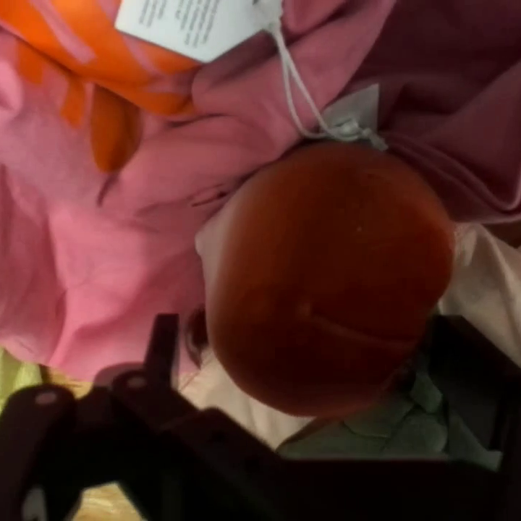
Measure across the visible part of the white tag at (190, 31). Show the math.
Physical span ≈ 3.5 cm
Opposite edges: (120, 31), (260, 31)
Apparent span = 260 - 120 = 140 px
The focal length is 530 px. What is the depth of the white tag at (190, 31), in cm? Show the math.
Depth = focal length · physical span / apparent span = 530 · 3.5 / 140 = 13.2 cm
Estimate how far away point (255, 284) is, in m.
0.138
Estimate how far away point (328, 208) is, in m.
0.132
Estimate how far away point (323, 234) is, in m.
0.133
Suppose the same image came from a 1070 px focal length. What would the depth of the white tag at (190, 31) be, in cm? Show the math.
Depth = focal length · physical span / apparent span = 1070 · 3.5 / 140 = 26.8 cm
